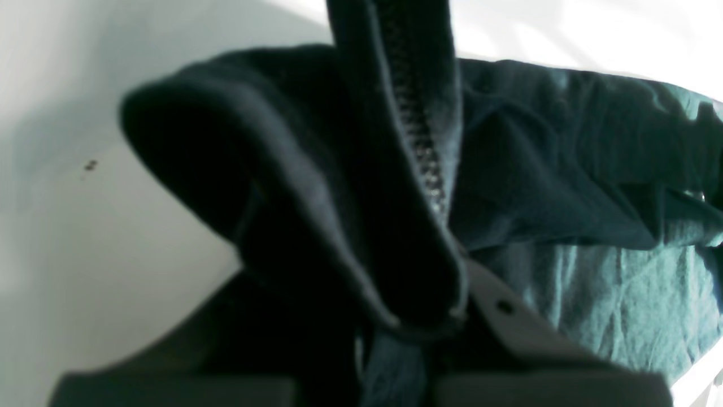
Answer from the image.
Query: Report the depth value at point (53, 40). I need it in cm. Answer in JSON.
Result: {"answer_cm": 7.8}
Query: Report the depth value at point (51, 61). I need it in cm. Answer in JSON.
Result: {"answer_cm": 7.8}
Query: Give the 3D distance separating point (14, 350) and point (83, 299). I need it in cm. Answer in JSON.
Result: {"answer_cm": 1.8}
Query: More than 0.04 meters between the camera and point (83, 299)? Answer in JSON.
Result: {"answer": true}
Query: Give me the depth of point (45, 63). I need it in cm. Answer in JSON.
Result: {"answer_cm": 7.7}
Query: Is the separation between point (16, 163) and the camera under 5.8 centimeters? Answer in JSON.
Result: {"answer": false}
